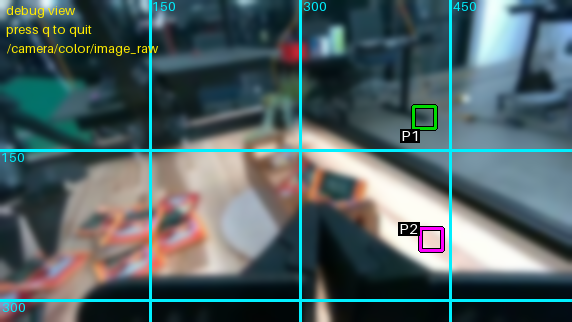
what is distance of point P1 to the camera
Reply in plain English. Seen from the camera, point P1 lies at a depth of 305.6 centimeters.
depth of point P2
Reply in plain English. Point P2 has a depth from the camera of 32.5 centimeters.
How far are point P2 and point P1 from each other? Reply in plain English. From point P2 to point P1 it is 307.8 centimeters.
